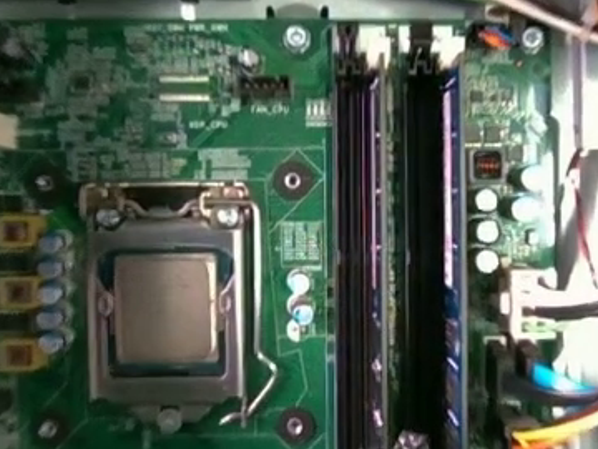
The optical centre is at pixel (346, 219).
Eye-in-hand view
### What is the position of the square processor socket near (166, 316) in metres, measured from the camera along the axes x forward, y right, z down?
(0.196, -0.053, 0.029)

